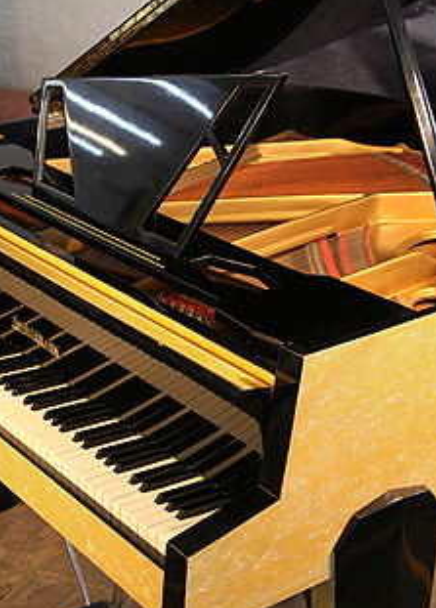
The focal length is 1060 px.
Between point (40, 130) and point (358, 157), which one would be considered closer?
point (40, 130)

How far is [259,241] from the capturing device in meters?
2.47

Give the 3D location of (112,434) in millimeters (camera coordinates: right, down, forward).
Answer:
(-190, 236, 1888)

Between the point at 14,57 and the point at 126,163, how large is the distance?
450cm

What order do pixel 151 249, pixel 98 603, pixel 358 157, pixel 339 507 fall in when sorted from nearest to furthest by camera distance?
pixel 339 507 → pixel 151 249 → pixel 98 603 → pixel 358 157

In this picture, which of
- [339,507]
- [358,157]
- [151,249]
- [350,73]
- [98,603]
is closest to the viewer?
[339,507]

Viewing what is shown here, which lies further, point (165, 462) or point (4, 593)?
point (4, 593)

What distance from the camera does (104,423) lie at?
1930 mm

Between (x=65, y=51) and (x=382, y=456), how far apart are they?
501cm

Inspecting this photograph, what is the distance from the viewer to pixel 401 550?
1.77 meters

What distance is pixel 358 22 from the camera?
305 centimetres

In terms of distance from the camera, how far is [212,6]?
2547 mm

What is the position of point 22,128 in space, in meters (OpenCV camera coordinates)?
(-0.55, -0.49, 2.96)

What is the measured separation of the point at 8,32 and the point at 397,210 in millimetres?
4245

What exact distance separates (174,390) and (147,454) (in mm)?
121

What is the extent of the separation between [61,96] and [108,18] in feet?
11.8

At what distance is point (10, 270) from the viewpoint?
221 centimetres

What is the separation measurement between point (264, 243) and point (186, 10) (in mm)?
570

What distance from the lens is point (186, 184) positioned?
2.78 metres

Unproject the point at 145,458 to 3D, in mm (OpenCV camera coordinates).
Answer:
(-125, 266, 1810)

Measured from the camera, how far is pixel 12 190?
2.52 metres

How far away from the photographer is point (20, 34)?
6.35 metres
